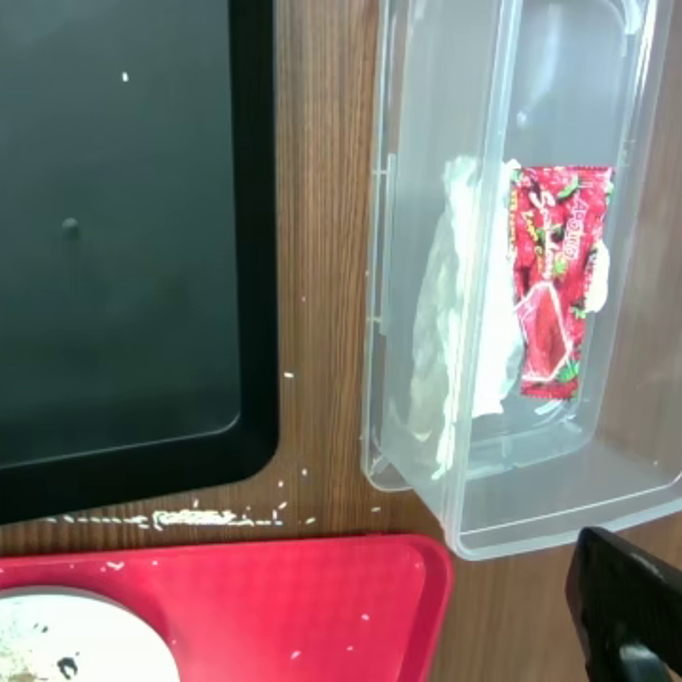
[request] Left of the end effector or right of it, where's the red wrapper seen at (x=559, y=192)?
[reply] right
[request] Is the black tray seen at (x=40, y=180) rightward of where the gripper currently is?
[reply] no
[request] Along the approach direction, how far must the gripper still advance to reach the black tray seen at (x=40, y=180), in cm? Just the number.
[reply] 22.0
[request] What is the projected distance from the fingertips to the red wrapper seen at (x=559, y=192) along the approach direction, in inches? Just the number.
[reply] 10.5
